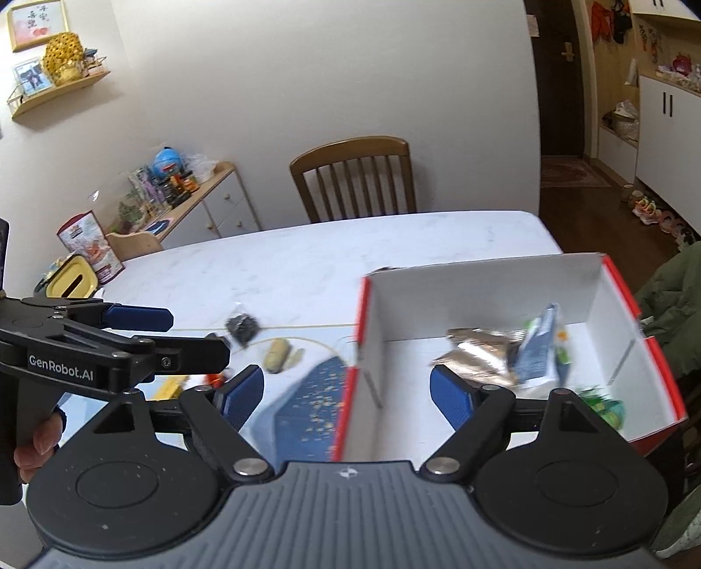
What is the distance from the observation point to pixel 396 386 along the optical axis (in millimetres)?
359

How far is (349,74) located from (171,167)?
823 mm

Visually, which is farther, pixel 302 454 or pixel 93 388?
pixel 302 454

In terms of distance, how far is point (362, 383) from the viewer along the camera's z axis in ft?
0.92

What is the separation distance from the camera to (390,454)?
29.8 centimetres

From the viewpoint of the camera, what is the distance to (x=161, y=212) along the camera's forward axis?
1085 mm

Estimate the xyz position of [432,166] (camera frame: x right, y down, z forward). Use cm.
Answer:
(33.9, -50.2, 121.3)

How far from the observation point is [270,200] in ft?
4.64

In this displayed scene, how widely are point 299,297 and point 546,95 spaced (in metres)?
2.86

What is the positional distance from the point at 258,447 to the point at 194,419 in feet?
1.02

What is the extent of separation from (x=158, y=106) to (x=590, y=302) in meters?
1.65

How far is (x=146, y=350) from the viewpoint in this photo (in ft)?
0.40

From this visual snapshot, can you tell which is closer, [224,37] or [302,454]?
[302,454]

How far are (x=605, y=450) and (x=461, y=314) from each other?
1.078ft

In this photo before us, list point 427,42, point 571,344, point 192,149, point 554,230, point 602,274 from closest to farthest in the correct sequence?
1. point 602,274
2. point 571,344
3. point 427,42
4. point 192,149
5. point 554,230

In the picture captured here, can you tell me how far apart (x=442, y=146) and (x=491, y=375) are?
3.617ft

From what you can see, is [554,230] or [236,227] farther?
[554,230]

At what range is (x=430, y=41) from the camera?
34.88 inches

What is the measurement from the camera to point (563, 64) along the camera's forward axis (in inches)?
70.73

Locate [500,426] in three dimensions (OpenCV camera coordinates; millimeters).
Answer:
(39, 34, 72)

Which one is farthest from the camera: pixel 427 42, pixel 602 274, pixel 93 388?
pixel 427 42

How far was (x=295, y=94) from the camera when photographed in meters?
1.09

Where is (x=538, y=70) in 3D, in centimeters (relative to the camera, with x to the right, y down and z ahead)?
(158.5, -183.4, 190.0)
